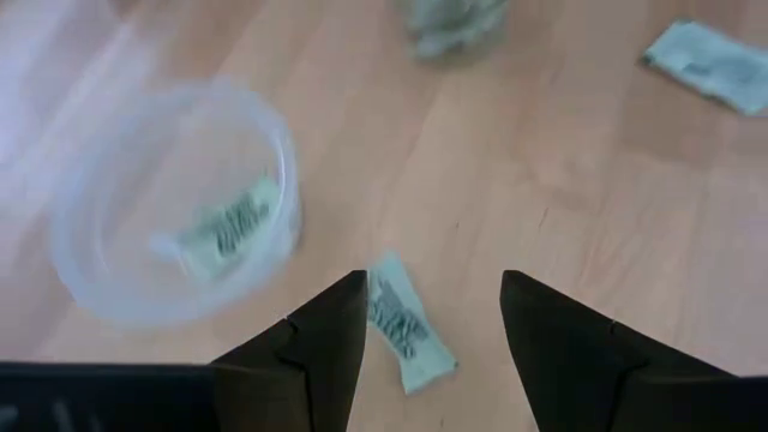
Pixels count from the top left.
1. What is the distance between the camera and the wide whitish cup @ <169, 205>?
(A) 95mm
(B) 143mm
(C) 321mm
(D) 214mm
(D)
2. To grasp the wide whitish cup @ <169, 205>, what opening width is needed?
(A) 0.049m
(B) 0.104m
(B)
